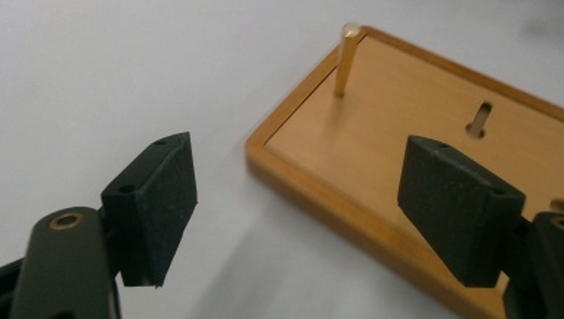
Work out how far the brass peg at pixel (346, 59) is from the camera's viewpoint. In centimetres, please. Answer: Approximately 15.6 centimetres.
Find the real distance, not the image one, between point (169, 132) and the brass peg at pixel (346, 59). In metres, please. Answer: Approximately 0.102 metres.
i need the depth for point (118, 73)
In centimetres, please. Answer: Approximately 20.3 centimetres.
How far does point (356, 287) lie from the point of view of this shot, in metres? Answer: Approximately 0.137 metres.
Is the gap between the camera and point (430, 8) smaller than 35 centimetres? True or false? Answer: True.
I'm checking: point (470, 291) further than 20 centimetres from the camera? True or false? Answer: False.
